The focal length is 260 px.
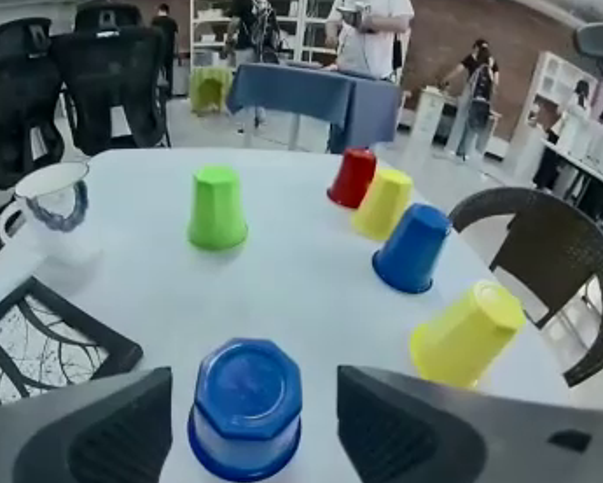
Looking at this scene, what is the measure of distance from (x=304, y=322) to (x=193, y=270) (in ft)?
0.401

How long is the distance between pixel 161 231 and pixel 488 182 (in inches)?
145.66

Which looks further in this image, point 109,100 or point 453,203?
point 453,203

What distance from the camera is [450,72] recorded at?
3.592 metres

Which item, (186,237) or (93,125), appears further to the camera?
(93,125)

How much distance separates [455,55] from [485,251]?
3.554m

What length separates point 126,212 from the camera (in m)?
0.302

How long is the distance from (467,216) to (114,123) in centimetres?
151.4

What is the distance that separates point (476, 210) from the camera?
70.8 centimetres

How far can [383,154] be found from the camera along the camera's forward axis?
9.750 ft

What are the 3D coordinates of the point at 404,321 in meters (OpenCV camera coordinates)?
(0.101, 0.076, 0.249)

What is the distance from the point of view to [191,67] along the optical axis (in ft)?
13.327

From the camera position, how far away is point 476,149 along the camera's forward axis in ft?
11.266

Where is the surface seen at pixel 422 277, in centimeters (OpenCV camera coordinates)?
(12.7, 3.7, 27.0)

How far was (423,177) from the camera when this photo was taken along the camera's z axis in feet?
8.605

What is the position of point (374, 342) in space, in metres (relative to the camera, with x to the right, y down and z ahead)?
(0.066, 0.088, 0.225)

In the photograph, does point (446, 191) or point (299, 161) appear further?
point (446, 191)

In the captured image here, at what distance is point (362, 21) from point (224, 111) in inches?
105.34

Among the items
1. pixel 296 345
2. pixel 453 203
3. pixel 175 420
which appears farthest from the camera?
pixel 453 203

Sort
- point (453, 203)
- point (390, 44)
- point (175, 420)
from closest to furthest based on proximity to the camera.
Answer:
point (175, 420)
point (390, 44)
point (453, 203)

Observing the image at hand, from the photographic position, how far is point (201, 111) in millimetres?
3333

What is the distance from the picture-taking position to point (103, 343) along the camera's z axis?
0.516ft

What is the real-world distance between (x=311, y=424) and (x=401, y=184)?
26.7 cm
